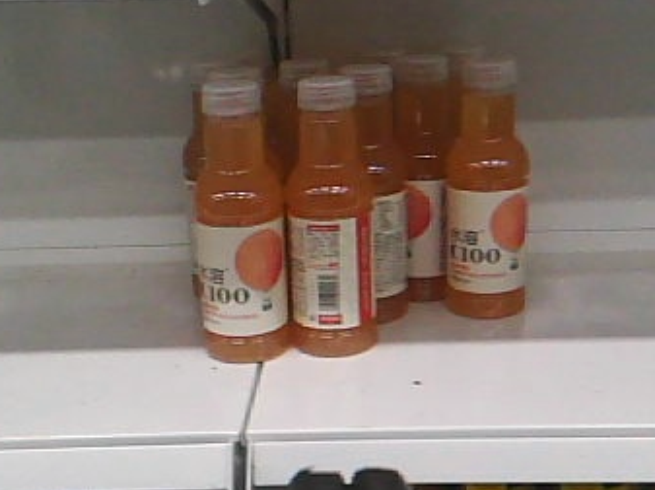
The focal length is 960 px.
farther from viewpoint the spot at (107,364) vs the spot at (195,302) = The spot at (195,302)
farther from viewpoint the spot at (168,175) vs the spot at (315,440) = The spot at (168,175)
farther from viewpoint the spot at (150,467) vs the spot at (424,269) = The spot at (424,269)
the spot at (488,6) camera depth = 85.3 centimetres
